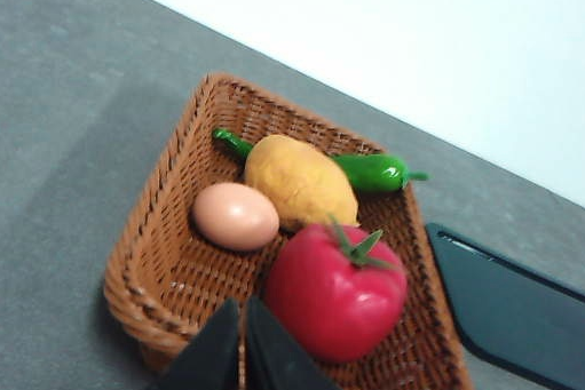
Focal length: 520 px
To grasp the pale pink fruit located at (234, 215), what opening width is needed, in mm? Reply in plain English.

Side to side, the width of the pale pink fruit located at (234, 215) is about 59 millimeters.

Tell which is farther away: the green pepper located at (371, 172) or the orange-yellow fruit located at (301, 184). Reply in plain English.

Of the green pepper located at (371, 172) and the orange-yellow fruit located at (301, 184), the more remote from the camera is the green pepper.

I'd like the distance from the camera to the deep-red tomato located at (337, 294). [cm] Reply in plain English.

Along the camera's viewing axis, the deep-red tomato located at (337, 294) is 27.0 centimeters out.

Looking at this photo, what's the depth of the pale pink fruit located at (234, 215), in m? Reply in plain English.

The estimated depth of the pale pink fruit located at (234, 215) from the camera is 0.330 meters.

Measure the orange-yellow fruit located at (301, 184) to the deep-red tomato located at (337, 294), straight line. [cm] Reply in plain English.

The 3D distance between the orange-yellow fruit located at (301, 184) and the deep-red tomato located at (337, 294) comes to 11.1 centimeters.

